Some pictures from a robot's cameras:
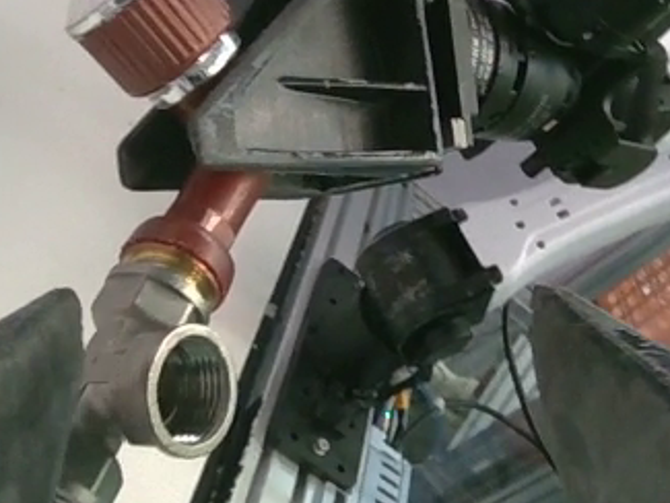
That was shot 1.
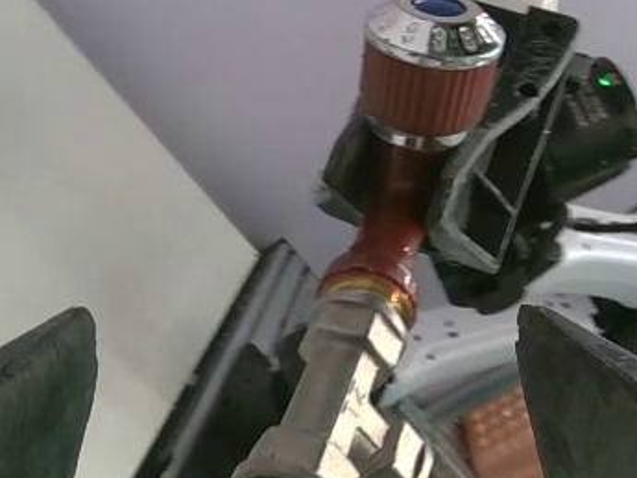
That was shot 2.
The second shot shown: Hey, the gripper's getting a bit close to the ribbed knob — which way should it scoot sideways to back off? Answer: left
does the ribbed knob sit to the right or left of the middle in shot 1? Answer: left
